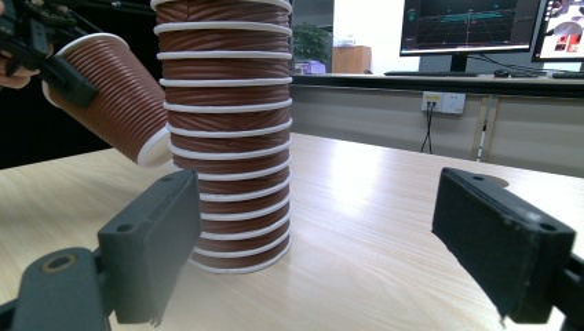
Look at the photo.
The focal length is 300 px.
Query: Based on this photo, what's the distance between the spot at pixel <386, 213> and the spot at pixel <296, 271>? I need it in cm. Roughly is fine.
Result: 13 centimetres or so.
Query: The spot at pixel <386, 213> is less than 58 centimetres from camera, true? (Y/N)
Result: Y
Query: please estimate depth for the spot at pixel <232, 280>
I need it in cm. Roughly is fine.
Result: It's about 20 centimetres away.
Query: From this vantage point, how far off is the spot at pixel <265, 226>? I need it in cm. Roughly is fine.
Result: Maybe 21 centimetres.
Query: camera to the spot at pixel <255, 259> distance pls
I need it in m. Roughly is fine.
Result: I'd estimate 0.21 metres.
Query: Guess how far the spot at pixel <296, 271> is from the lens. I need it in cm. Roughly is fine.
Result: 21 centimetres or so.
